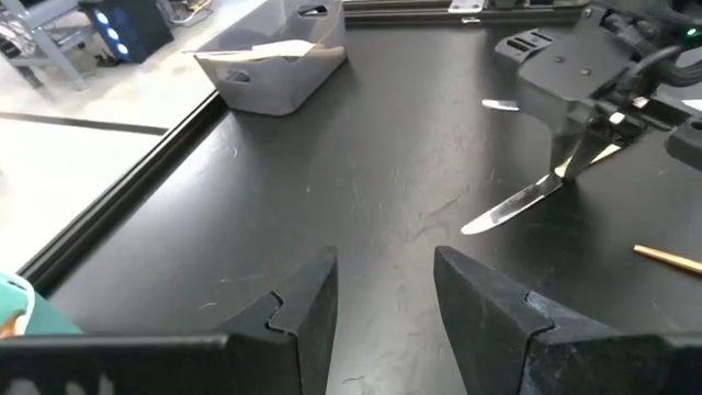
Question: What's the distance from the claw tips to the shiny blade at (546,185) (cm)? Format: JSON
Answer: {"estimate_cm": 26.7}

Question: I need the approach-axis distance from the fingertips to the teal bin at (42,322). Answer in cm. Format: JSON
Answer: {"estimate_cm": 10.4}

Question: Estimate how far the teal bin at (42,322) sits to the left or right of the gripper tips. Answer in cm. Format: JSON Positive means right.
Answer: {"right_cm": -22.8}

